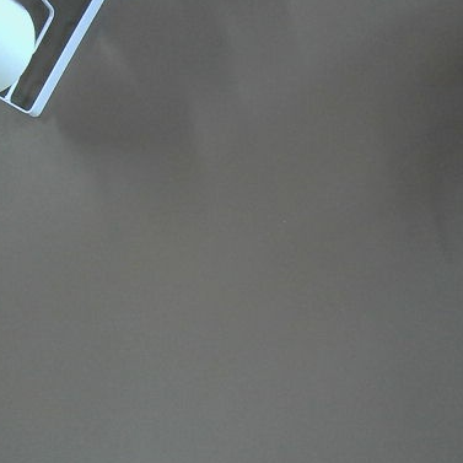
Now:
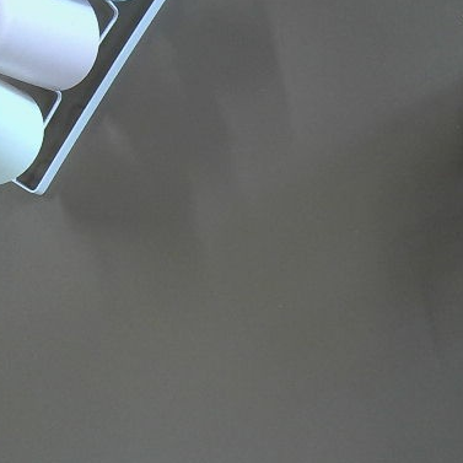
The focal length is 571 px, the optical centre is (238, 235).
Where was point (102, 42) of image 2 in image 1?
out of view
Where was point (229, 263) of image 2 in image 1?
[231, 179]
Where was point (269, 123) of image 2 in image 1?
[269, 33]
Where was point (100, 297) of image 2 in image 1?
[100, 219]
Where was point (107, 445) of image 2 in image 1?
[112, 367]
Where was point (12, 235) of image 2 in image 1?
[8, 159]
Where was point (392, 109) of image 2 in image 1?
[397, 13]
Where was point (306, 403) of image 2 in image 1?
[313, 318]
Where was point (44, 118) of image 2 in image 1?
[36, 37]
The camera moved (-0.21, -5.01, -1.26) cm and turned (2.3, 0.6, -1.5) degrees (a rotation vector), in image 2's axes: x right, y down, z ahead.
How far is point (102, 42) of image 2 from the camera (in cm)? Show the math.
Match in image 1: out of view, so can't triangulate
Depth: about 49.9 cm
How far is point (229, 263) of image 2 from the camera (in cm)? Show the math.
Match in image 1: (231, 179)
Lens distortion: small
Corrected for the turn = (231, 179) rotated by (-2.3, -0.6, 1.5) degrees = (226, 202)
Shift in y = 202 - 263 = -61 px
Pixels from centre = 202 - 235 = -33 px
Depth = (focal length * move down - pixels from centre * move ahead) / shift = (571 * (-5.01) - (-33) * (-1.26)) / (-61) = (-2860.71 - 41.58) / (-61) = -2902.29 / (-61) = 47.6 cm
